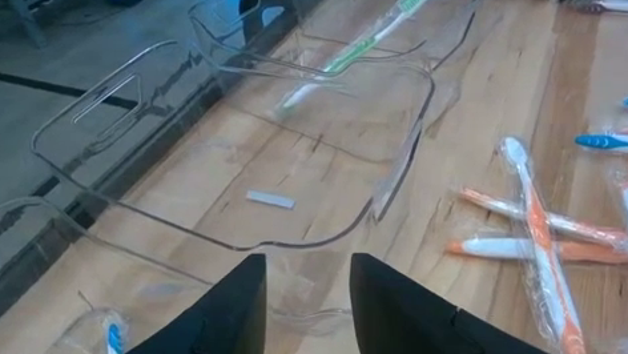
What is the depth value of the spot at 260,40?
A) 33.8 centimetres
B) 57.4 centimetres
B)
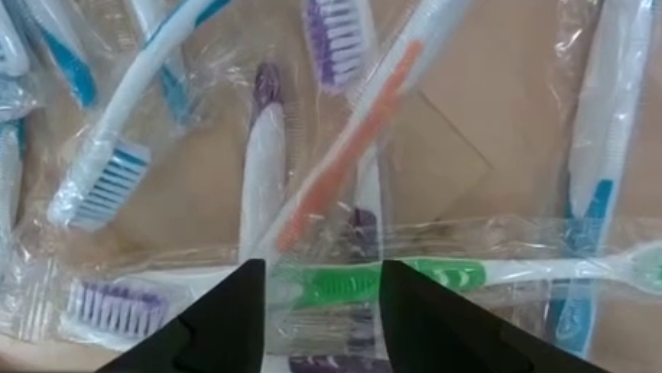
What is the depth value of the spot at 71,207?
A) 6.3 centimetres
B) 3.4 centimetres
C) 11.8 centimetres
C)
